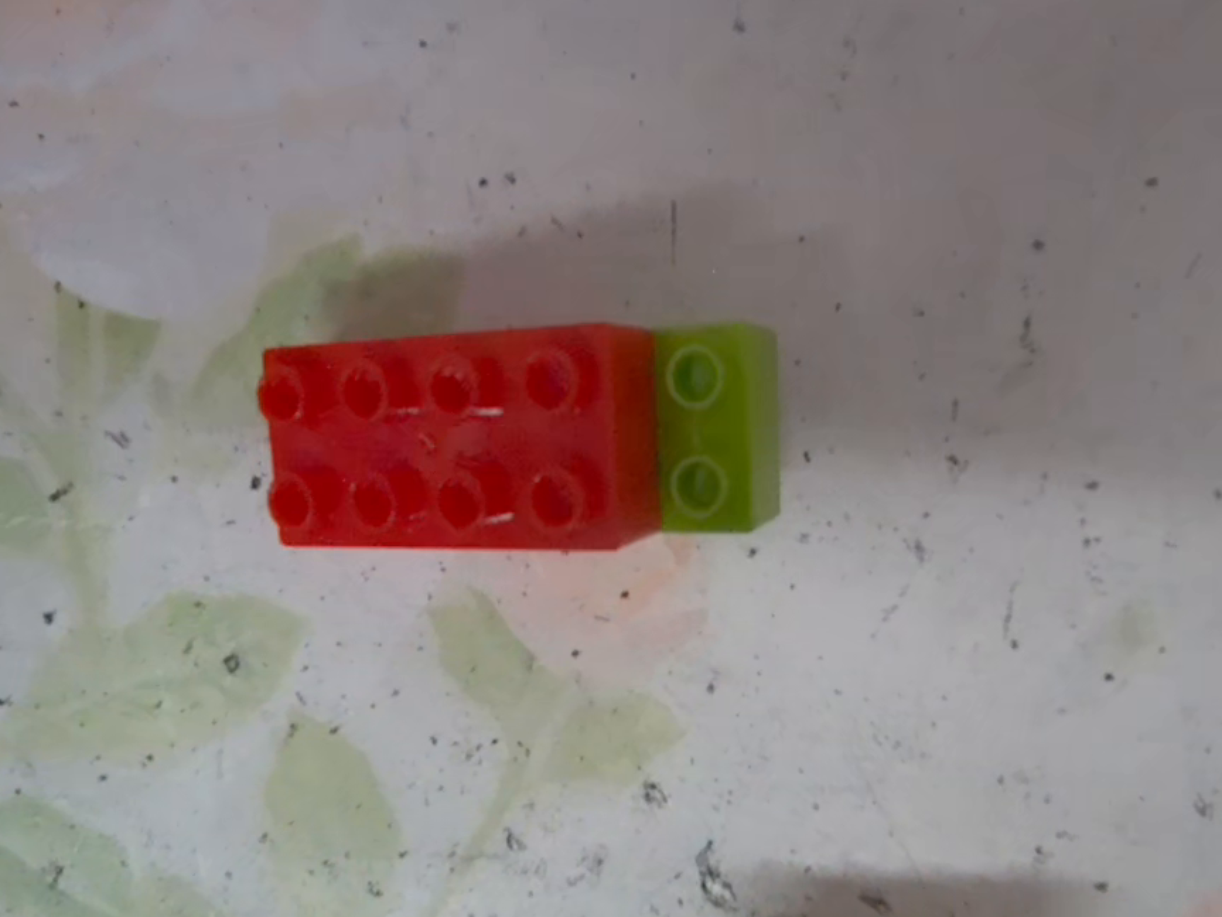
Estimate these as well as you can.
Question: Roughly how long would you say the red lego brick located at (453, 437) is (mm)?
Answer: 67 mm.

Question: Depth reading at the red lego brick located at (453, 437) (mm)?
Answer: 151 mm.

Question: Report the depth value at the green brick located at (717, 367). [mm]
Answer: 150 mm.

